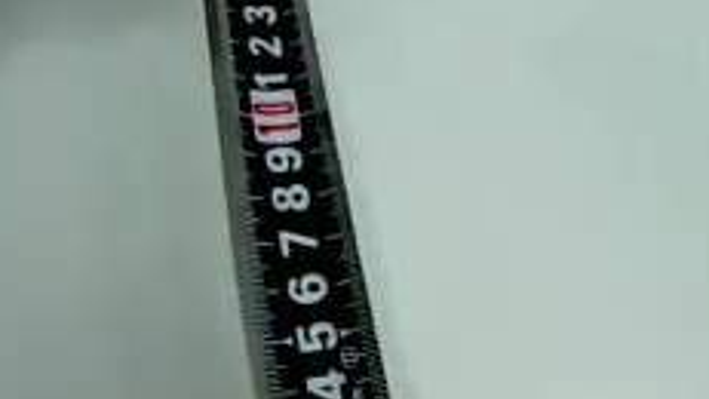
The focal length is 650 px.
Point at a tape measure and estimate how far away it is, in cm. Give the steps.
Location: (311, 329)
Opposite edges: (238, 247), (352, 223)
Span in pixels = √((352 − 238)² + (247 − 223)²) = 116 px
Physical span ≈ 2.3 cm
Depth = focal length × physical span ÷ span in pixels = 650 × 2.3 ÷ 116 = 12.9 cm
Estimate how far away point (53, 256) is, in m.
0.144
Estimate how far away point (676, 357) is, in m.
0.138
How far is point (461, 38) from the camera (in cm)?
16.1
